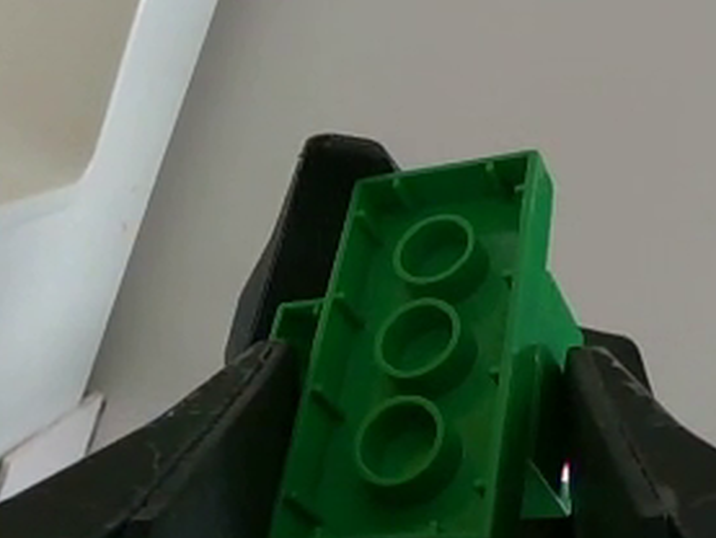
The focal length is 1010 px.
Compare the depth of the tray at (40,9) and the green lego at (422,371); which is closer to the camera?
Answer: green lego
So how much further back is the point at (319,53) than the point at (412,404), then, in cm? Digits only.
Answer: 64.8
Work out whether the point at (608,378) or the point at (171,122) is the more distant one.
Answer: point at (171,122)
At what distance from the camera does the point at (120,122) appear, in cm? Digits only.
Answer: 61.9
For the point at (200,254) and the point at (588,495), how much farther from the camera is the first, in cm? Digits only.
Answer: 67.5
how far apart the tray at (40,9) and the green lego at (422,371)
In cm, please. Digits only.
Answer: 19.0
